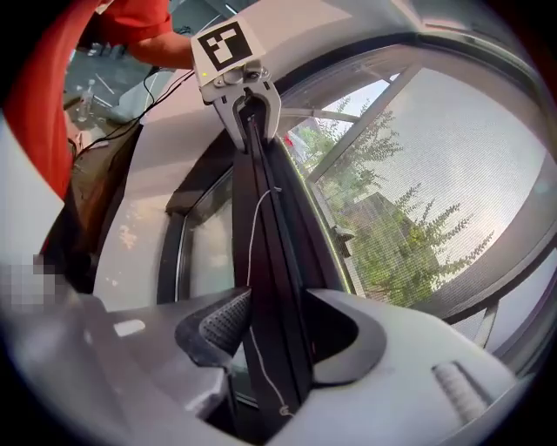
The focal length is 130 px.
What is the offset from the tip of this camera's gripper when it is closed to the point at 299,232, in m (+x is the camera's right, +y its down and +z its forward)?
(0.026, -0.045, 0.004)

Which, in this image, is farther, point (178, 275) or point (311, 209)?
point (178, 275)

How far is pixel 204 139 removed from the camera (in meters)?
0.386

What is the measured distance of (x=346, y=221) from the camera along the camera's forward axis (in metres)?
0.451

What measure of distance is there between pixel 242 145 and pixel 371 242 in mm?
446

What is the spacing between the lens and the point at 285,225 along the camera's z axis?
0.115 meters

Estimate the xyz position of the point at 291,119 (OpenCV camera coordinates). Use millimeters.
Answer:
(49, -358, 385)

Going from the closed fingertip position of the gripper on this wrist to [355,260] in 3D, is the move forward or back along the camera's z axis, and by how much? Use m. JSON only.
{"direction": "forward", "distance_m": 0.295}

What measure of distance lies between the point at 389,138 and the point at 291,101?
351 mm

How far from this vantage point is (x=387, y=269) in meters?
0.319

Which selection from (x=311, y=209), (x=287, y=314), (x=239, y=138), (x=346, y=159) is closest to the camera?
(x=287, y=314)

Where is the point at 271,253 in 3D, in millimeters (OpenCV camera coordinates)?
(-5, 25, 110)

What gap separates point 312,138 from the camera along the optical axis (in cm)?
48.1

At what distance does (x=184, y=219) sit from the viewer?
695mm

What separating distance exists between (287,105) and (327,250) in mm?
448

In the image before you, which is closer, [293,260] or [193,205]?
[293,260]

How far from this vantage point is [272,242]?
0.367ft

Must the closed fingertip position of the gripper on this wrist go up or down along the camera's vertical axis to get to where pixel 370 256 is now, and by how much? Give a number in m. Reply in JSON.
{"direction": "down", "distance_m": 0.054}

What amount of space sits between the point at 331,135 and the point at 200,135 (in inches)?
19.66

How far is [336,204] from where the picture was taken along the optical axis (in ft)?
1.646

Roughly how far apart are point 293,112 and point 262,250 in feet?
1.523

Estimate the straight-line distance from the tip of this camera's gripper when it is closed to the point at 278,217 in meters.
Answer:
0.060

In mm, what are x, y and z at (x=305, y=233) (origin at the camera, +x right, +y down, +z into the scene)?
(23, 8, 109)

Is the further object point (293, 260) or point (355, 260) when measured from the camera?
point (355, 260)

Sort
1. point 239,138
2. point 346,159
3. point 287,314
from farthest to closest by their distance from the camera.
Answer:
point 346,159 > point 239,138 > point 287,314

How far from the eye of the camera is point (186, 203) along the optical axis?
2.011 ft

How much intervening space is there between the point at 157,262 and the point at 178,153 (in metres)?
0.519
